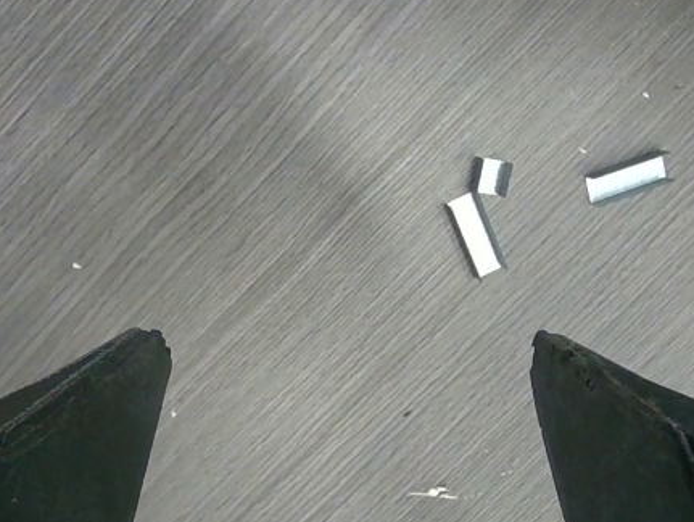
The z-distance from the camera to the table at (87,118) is 0.23 meters.
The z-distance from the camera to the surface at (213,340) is 0.26 meters.
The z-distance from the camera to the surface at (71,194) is 0.24 meters.
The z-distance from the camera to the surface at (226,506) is 0.28 meters.
